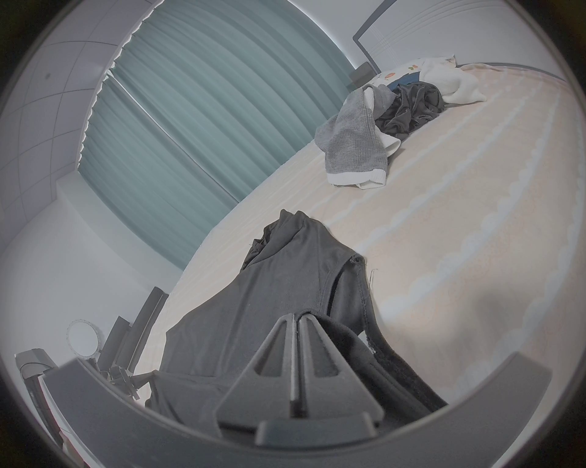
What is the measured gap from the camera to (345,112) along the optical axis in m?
0.242

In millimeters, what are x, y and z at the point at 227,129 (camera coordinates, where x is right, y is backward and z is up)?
(-580, -1185, 925)

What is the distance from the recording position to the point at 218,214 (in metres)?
1.654

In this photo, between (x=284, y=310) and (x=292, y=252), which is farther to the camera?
(x=292, y=252)

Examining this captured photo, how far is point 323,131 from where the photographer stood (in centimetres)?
30.9

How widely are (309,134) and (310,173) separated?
3.403 feet

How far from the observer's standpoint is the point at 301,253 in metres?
0.229

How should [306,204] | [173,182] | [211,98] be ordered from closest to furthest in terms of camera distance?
[306,204], [211,98], [173,182]

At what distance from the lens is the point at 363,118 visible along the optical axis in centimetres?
20.2

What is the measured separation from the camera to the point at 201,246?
1213 mm

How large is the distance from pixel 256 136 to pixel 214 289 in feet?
4.342

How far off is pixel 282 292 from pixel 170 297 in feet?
3.436

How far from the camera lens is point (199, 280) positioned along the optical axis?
0.548 meters

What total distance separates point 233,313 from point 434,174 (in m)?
0.355

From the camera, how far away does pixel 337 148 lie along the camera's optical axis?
26.4 centimetres

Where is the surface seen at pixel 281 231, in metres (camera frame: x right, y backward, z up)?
(-0.019, -0.278, 0.003)

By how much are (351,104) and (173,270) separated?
2.810 meters

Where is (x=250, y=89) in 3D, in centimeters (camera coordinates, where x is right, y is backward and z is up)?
(-35.3, -100.5, 119.3)

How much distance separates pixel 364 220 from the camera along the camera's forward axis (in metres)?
0.194

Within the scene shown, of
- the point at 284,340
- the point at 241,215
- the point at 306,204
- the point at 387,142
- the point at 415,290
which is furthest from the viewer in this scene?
the point at 241,215

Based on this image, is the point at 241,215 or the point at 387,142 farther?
the point at 241,215

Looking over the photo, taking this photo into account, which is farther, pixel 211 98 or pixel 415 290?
pixel 211 98

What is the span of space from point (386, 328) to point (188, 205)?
1.982 meters
